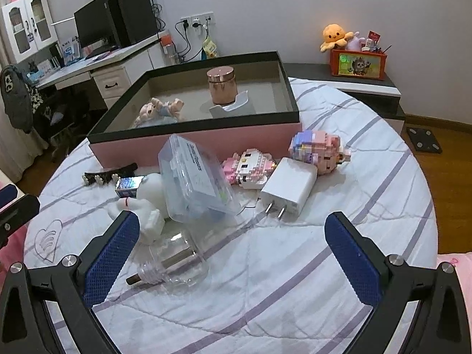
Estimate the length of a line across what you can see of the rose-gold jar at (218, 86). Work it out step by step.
True span ≈ 4.6 cm
Edges: (208, 88), (236, 83)
Span in pixels = sqrt((236 - 208)^2 + (88 - 83)^2) = 28 px
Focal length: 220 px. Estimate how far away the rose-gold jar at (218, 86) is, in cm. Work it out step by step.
Depth = focal length * true span / span in pixels = 220 * 4.6 / 28 = 36.1 cm
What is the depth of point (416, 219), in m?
0.15
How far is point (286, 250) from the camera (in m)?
0.17
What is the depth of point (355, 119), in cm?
28.1
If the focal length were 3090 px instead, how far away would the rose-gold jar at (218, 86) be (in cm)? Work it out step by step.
Depth = focal length * true span / span in pixels = 3090 * 4.6 / 28 = 507.6 cm
